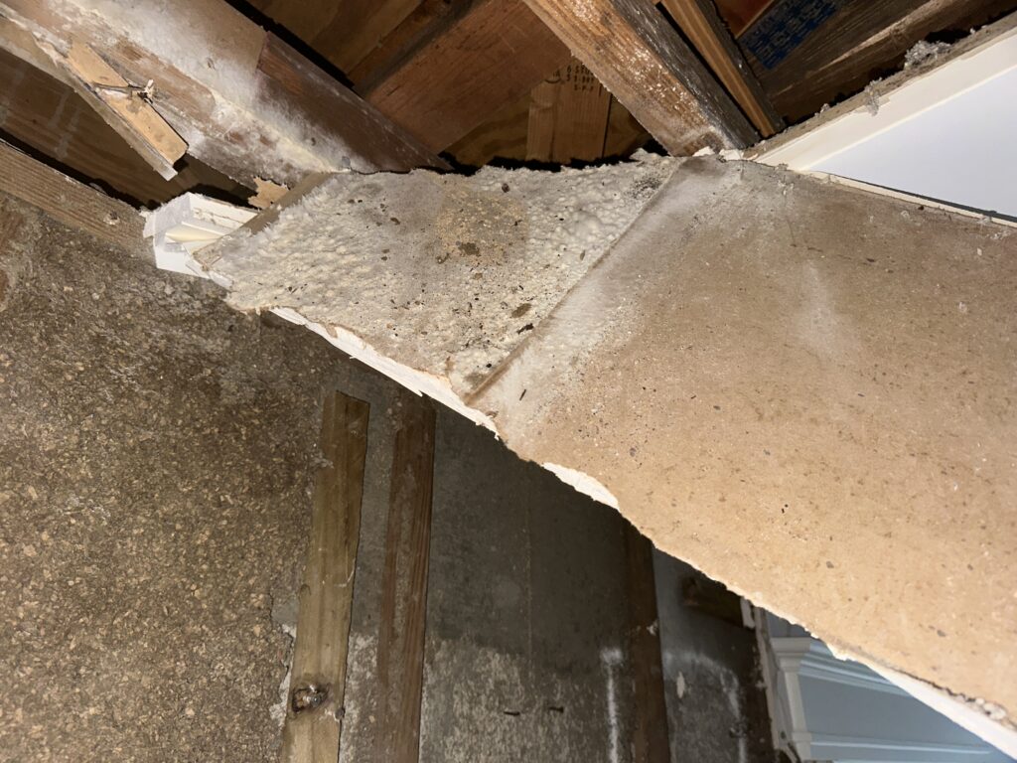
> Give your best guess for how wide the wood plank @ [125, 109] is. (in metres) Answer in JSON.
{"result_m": 0.047}
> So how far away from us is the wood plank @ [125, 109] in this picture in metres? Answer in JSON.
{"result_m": 0.803}
